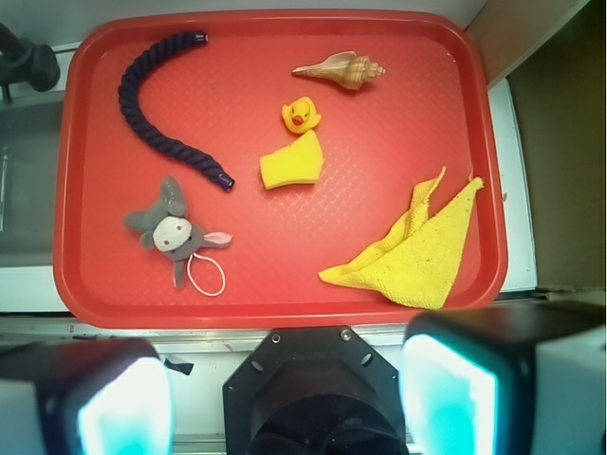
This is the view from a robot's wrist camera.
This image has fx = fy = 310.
> Out of point <163, 175> and the grey plush toy at <169, 229>, which is closer in?
grey plush toy at <169, 229>
> Between point <259, 278> and the grey plush toy at <169, 229>, what's the distance? (Unit: millimetres)
88
> depth from camera for point <68, 293>
(Unit: millimetres)
265
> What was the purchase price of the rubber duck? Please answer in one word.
Unknown
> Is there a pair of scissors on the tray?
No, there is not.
> How far is the red tray at <285, 275> from where the picture was taken? (Unit: millimetres)
281
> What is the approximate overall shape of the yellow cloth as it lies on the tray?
Roughly triangular
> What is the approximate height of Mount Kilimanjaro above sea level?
Approximately 5,895 metres
